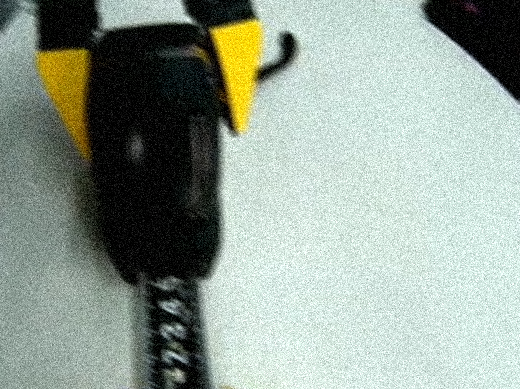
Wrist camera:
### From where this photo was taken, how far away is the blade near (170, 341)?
~5 in

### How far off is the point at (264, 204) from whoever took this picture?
~7 in

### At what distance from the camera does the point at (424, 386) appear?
~5 in

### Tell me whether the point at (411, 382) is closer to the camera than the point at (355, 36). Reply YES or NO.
YES

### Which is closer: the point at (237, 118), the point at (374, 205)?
The point at (237, 118)

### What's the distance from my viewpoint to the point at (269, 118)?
~9 in

